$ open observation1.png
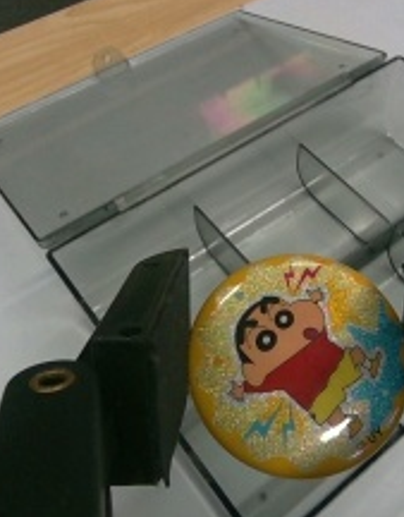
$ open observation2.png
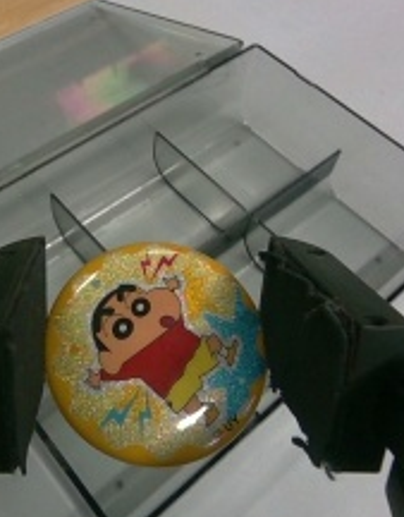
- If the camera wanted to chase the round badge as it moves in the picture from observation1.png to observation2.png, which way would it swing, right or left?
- left
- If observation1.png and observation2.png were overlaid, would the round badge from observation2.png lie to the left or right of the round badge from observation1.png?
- left
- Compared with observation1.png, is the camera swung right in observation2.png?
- yes
